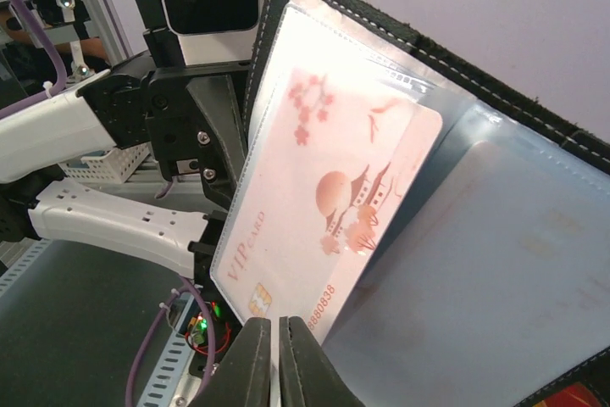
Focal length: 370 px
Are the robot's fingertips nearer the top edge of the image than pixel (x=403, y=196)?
no
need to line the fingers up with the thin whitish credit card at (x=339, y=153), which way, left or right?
right
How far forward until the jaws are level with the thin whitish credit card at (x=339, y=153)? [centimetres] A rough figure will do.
2 cm
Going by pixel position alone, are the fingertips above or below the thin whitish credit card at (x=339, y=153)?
below
